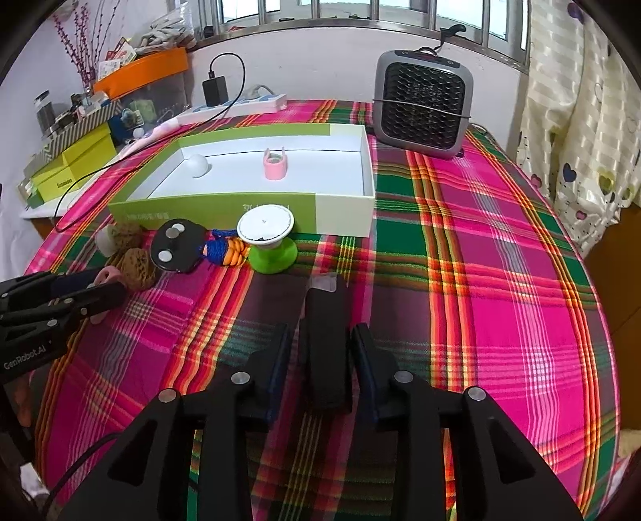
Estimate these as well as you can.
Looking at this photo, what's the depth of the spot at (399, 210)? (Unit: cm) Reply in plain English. In this image, the depth of the spot at (399, 210) is roughly 19.1 cm.
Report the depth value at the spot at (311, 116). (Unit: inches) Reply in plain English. Looking through the camera, the spot at (311, 116) is about 14.5 in away.
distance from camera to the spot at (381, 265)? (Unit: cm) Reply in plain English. The distance between the lens and the spot at (381, 265) is 15.6 cm.
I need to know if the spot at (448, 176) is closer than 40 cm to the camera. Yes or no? yes
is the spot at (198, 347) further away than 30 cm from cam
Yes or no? no
